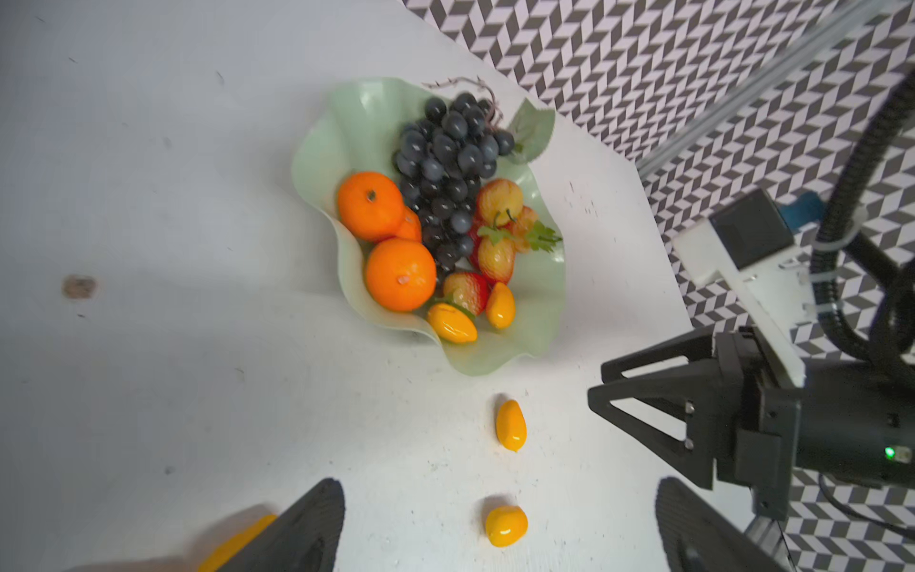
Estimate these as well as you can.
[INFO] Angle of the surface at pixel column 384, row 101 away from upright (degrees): 52 degrees
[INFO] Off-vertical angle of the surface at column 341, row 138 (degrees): 45 degrees
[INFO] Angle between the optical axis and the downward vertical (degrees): 42 degrees
